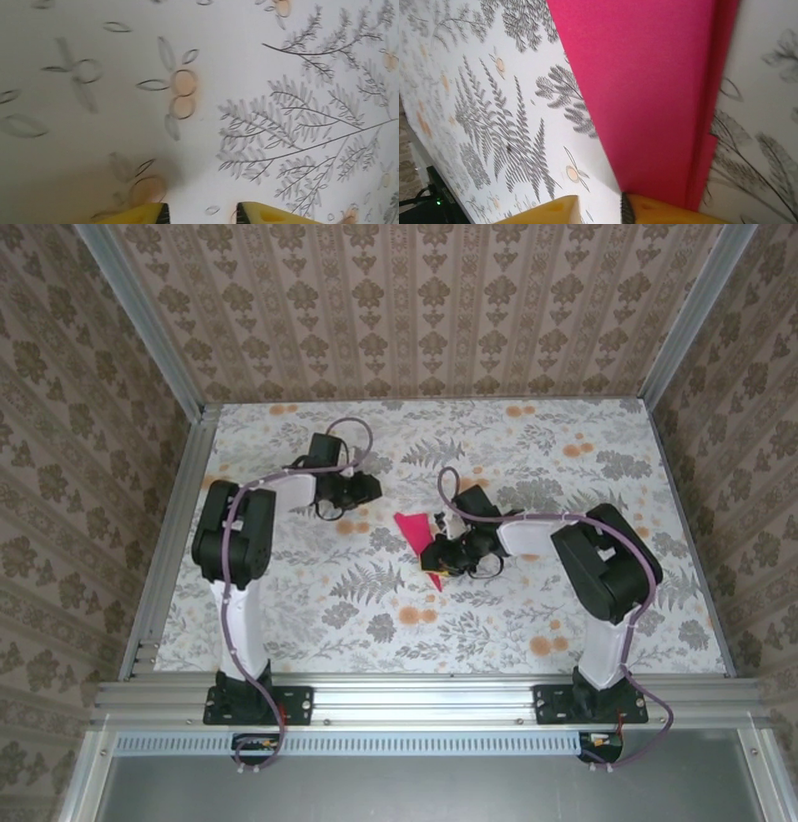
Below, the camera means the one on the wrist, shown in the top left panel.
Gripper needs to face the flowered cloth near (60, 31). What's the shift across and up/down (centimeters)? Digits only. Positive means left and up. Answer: (4, 5)
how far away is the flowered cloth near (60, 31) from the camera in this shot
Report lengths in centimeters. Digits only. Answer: 8
